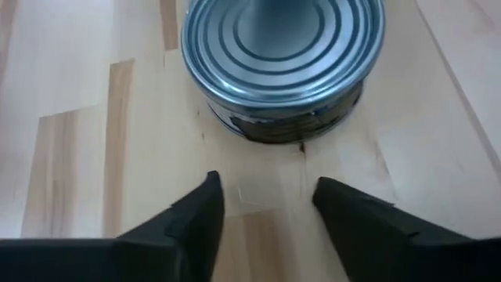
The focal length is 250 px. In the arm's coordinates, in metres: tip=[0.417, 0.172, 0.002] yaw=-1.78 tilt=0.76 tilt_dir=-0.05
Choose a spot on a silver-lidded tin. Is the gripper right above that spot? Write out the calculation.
Silver-lidded tin: pixel (280, 54)
Going straight down, the gripper lands at: (279, 186)
Gap right in the picture ≈ 0.004 m
Gap up in the picture ≈ 0.042 m
Picture right, in the arm's axes = (cos(yaw), sin(yaw)) = (cos(-1.78), sin(-1.78)) = (-0.208, -0.978)
Picture up, in the arm's axes = (-sin(yaw), cos(yaw)) = (0.978, -0.208)
Move = gap right * picture right + gap up * picture up = 0.004 * (-0.208, -0.978) + 0.042 * (0.978, -0.208) = (0.040, -0.013) m
Target = tip + move = (0.417, 0.172) + (0.040, -0.013) = (0.457, 0.159) m
Distance to move = sqrt(0.040^2 + (-0.013)^2) = 0.042 m
Lined up (within 0.02 m)? 0.042 >= 0.02, so no
